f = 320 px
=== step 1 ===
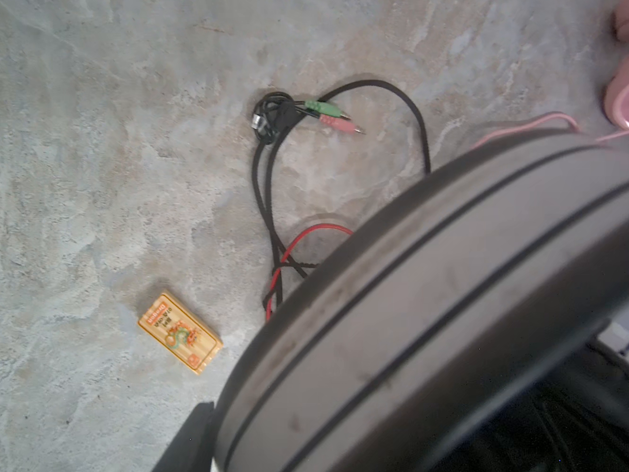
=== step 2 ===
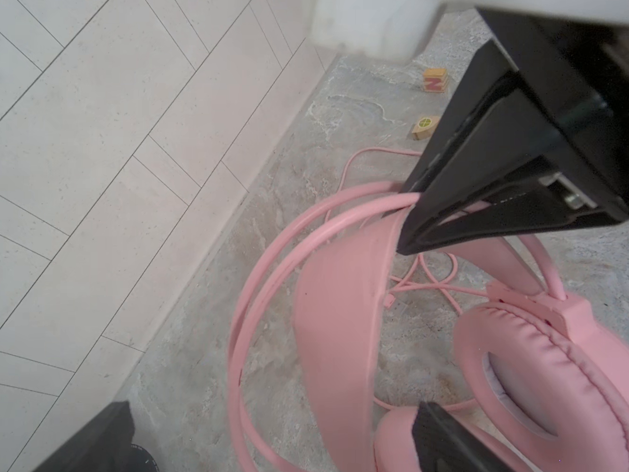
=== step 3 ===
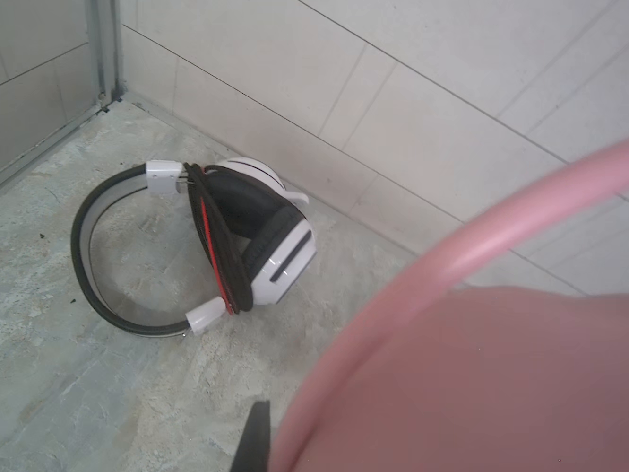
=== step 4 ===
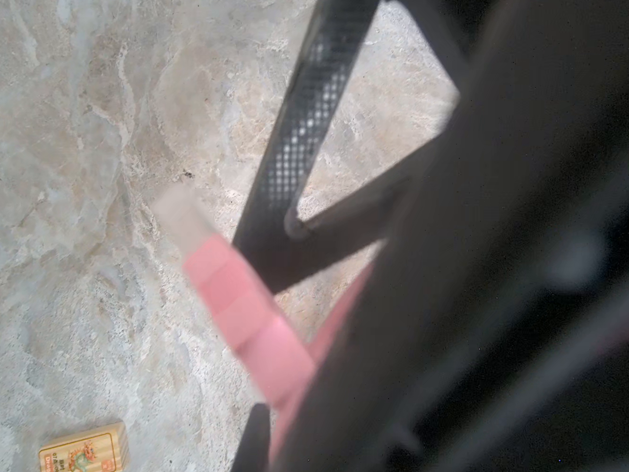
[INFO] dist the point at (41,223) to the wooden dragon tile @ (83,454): 7.0 in
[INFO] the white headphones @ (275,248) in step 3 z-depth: 11.1 in
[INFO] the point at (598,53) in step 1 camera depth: 16.3 in
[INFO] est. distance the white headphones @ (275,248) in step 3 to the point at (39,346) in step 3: 8.4 in
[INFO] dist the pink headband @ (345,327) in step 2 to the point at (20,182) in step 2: 16.9 in
